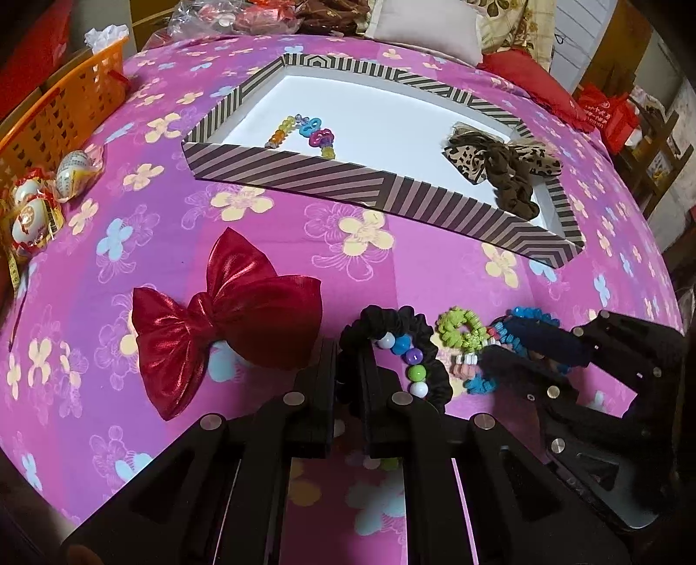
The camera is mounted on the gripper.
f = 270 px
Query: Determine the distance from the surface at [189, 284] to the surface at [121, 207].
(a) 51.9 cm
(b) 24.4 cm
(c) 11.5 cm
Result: c
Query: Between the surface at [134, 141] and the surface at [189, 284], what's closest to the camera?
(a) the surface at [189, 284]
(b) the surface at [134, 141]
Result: a
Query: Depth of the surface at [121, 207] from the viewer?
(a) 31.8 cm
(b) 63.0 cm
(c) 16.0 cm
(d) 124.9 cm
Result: c
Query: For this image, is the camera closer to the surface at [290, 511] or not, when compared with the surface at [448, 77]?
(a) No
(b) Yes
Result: b
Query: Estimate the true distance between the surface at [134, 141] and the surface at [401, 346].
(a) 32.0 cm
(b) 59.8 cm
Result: a
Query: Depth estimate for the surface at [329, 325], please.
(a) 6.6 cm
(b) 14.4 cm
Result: b
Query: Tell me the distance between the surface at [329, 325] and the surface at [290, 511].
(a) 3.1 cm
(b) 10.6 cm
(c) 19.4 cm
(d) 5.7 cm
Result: b
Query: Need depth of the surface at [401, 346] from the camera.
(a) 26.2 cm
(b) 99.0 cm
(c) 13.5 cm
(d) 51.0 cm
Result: c
